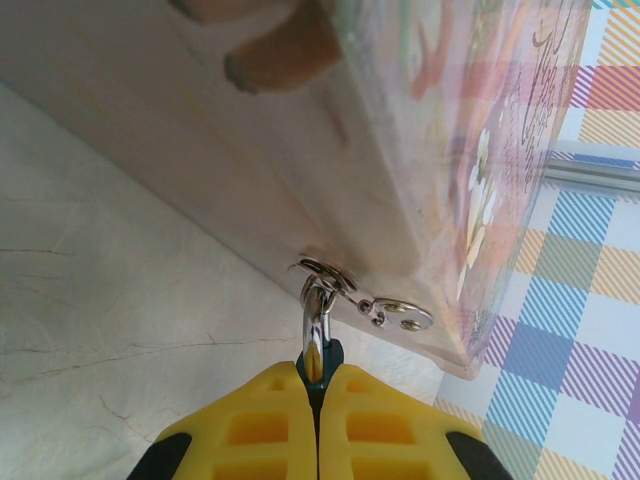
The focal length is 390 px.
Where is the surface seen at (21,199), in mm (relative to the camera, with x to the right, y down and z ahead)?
(-66, -9, 88)

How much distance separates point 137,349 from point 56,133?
0.228 feet

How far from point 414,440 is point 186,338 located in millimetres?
101

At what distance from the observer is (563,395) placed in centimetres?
62.1

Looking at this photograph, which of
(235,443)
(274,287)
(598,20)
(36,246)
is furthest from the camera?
(598,20)

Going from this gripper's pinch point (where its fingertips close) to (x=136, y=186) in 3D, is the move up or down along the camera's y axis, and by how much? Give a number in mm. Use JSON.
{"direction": "up", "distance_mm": 51}

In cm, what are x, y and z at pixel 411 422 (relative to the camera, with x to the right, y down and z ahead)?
(1.6, 3.1, 6.6)

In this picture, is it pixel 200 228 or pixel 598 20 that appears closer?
pixel 200 228

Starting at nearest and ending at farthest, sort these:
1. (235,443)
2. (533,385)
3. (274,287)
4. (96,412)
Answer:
(235,443) < (96,412) < (274,287) < (533,385)

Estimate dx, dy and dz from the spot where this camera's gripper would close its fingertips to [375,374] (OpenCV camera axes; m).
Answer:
(0.052, 0.080, 0.246)

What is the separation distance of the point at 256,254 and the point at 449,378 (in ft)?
2.178

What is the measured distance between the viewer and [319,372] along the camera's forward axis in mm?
85

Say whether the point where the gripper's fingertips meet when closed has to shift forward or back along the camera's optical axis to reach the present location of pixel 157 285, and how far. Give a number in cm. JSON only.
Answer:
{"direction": "forward", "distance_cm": 3.3}

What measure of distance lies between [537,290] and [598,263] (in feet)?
0.353

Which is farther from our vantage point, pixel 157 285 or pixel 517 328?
pixel 517 328

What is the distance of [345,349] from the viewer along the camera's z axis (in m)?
0.269

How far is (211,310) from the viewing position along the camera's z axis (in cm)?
14.9

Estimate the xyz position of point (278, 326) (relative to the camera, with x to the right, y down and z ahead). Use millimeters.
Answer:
(-17, 41, 191)

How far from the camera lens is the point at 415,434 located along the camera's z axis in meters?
0.063

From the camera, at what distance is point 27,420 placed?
10.3 centimetres

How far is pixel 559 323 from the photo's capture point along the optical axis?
660 millimetres

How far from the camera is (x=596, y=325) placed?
0.637 metres

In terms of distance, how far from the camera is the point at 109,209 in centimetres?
10.6

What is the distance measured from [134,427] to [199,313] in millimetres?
43

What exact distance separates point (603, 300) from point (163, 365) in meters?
0.741

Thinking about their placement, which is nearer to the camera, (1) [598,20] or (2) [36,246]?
(2) [36,246]

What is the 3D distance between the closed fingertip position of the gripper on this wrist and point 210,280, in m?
0.068
